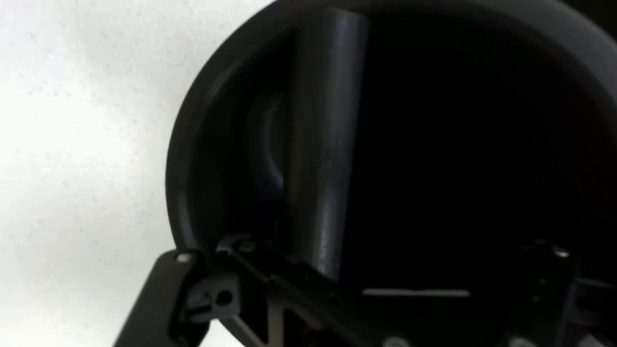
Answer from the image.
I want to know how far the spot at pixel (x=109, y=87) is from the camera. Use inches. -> Maybe 10 in.
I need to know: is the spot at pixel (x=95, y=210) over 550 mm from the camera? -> No.
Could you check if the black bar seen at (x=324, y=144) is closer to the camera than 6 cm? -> No.
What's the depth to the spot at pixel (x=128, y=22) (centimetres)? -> It's about 25 cm away.
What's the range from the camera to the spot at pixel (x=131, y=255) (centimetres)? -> It's 31 cm away.
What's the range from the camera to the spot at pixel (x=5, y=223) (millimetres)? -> It's roughly 301 mm from the lens.
